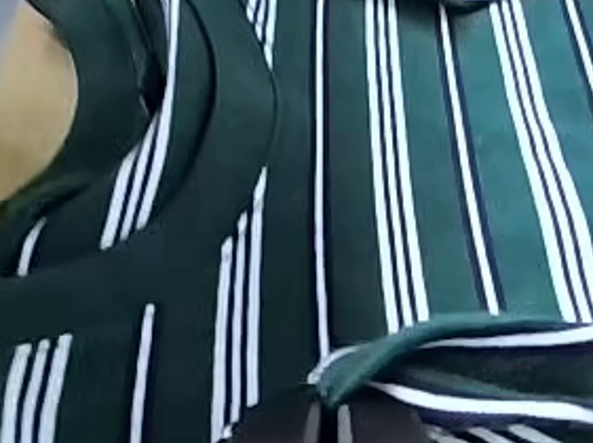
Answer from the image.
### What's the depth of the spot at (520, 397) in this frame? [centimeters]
9.6

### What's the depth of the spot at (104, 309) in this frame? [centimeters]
13.9

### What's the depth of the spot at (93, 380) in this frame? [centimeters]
12.8

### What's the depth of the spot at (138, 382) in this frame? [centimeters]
12.8

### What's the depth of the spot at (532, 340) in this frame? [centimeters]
10.3

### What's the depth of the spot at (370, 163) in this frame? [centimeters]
16.3

